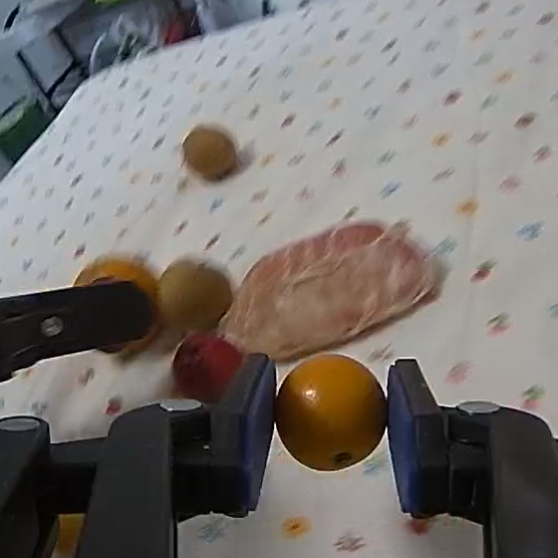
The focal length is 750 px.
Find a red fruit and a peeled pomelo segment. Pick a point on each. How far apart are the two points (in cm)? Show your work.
Red fruit: pixel (206, 363), depth ≈ 24.0 cm
Peeled pomelo segment: pixel (312, 295), depth ≈ 24.8 cm
Gap across the image ≈ 4.1 cm
Depth gap = 24.8 − 24.0 = 0.8 cm
Total distance = √(gap across the image² + depth gap²) = √(4.1² + 0.8²) = 4.2 cm
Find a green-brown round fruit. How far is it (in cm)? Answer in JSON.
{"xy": [195, 291], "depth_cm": 26.9}
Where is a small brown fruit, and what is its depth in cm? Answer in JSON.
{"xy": [212, 151], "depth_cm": 35.5}
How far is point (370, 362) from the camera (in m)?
0.233
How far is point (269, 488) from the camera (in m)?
0.208
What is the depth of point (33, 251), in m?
0.383
